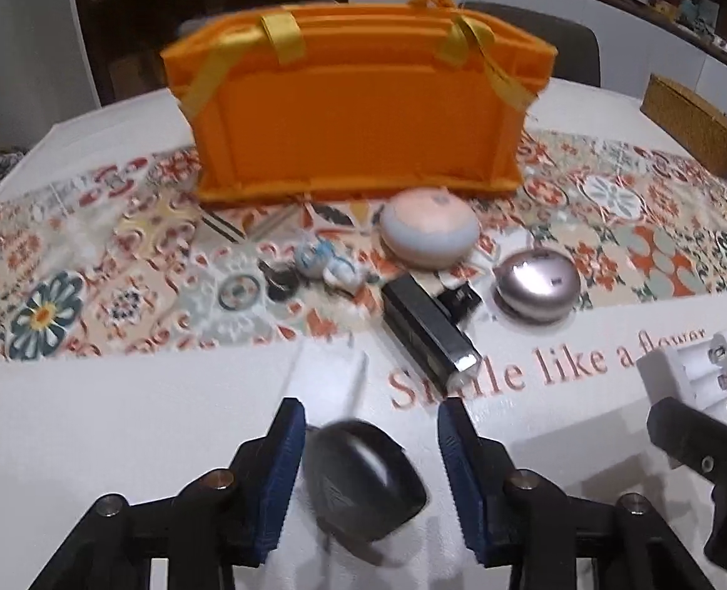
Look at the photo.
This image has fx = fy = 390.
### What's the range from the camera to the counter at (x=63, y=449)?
174 millimetres

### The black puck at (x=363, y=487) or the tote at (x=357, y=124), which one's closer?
the black puck

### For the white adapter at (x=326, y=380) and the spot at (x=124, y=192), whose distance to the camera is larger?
the spot at (x=124, y=192)

